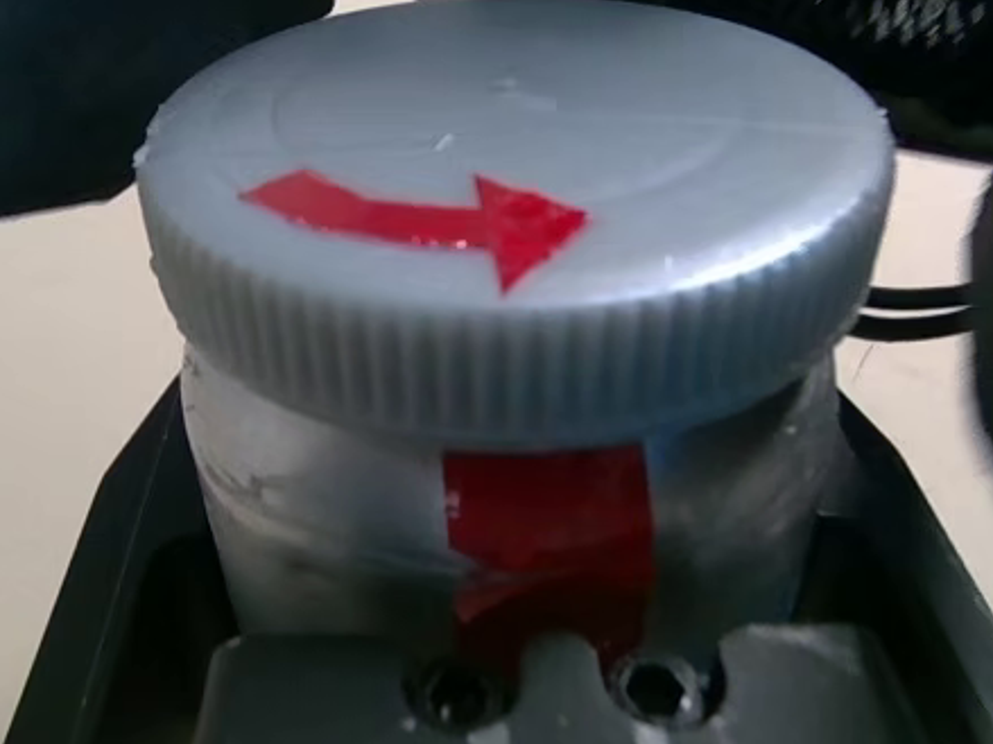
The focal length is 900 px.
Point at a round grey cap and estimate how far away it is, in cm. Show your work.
Location: (525, 220)
Opposite edges: (145, 220), (883, 220)
Span in pixels = 883 − 145 = 738 px
True span ≈ 5.4 cm
Depth = focal length × true span / span in pixels = 900 × 5.4 / 738 = 6.6 cm
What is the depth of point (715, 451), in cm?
6.5
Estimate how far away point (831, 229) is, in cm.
6.1
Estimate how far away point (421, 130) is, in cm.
7.2
